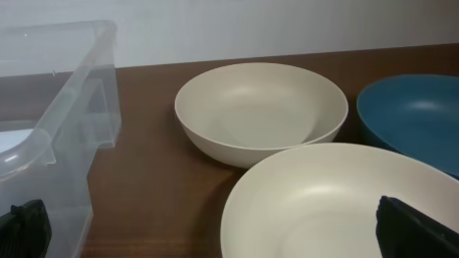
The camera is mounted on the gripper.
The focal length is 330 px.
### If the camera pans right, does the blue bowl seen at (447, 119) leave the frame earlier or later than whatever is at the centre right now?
Later

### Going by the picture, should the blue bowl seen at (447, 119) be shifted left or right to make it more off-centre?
Right

